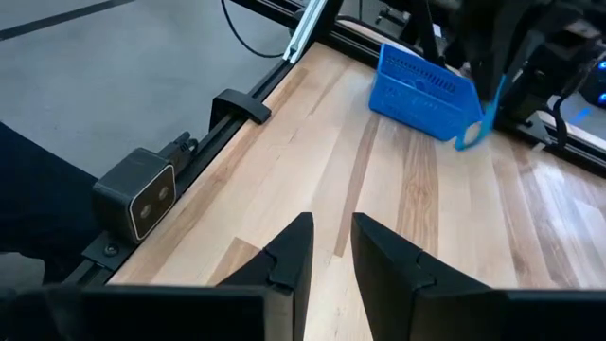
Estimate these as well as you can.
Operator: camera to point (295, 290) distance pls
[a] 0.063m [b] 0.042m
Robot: a
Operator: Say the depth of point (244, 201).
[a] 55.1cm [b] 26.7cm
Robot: b
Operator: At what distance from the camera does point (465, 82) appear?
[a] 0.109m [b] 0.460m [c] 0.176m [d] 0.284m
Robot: b
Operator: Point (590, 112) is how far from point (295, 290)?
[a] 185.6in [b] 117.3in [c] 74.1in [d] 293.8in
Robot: a
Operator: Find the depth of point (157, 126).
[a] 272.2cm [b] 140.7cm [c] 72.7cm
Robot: b
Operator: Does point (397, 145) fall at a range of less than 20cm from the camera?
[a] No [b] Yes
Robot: a
